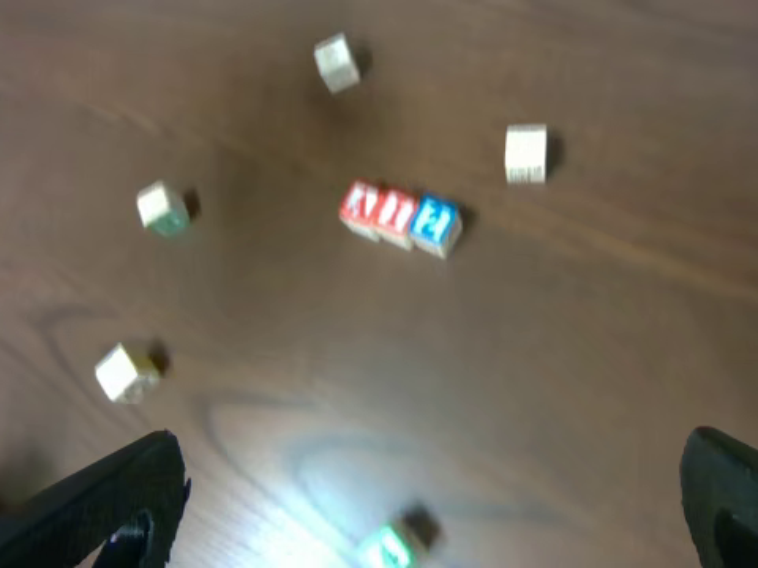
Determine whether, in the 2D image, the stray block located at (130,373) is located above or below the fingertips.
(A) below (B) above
B
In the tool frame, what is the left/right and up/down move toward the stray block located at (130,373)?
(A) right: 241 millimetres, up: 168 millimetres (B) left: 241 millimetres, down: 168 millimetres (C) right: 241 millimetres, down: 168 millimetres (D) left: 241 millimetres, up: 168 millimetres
B
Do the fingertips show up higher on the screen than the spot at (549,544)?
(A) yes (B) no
A
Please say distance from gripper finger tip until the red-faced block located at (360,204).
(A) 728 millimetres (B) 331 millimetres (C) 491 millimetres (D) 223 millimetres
B
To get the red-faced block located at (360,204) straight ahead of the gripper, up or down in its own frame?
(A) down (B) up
A
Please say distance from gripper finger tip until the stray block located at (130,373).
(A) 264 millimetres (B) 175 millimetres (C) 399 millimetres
C
